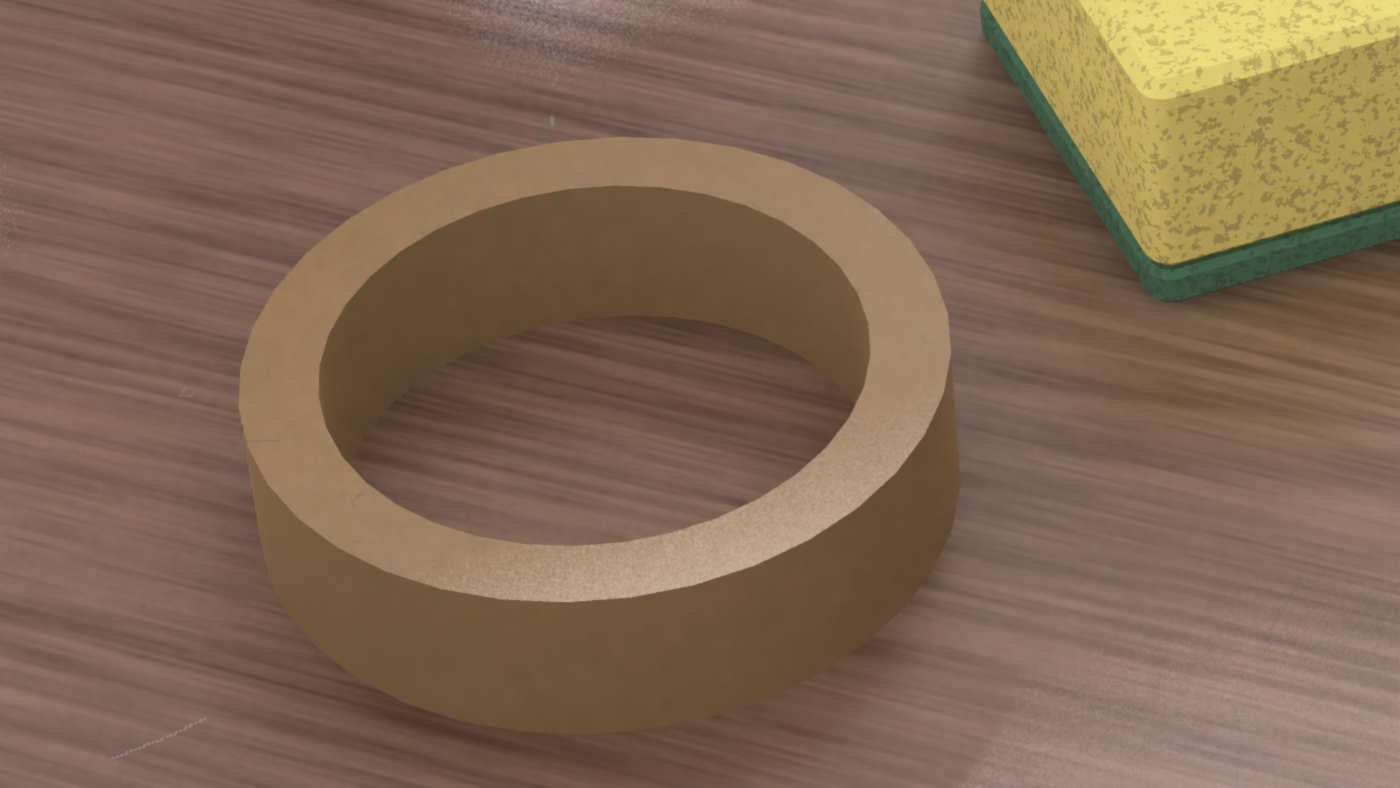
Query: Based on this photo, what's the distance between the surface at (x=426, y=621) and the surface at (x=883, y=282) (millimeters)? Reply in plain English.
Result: Approximately 84 millimetres.
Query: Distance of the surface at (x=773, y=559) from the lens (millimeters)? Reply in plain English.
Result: Roughly 876 millimetres.
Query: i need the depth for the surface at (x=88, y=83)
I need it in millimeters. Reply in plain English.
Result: The depth is 1005 millimetres.
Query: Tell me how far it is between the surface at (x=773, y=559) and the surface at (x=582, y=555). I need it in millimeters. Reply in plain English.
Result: That's roughly 25 millimetres.
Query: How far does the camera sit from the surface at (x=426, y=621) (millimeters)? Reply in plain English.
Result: The depth is 882 millimetres.
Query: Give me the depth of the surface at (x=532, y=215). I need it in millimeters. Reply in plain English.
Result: Approximately 940 millimetres.
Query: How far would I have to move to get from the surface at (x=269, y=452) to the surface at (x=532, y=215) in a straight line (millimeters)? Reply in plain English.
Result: Roughly 62 millimetres in a straight line.
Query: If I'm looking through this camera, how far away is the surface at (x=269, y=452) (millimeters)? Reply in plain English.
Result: The camera is 900 millimetres from the surface at (x=269, y=452).
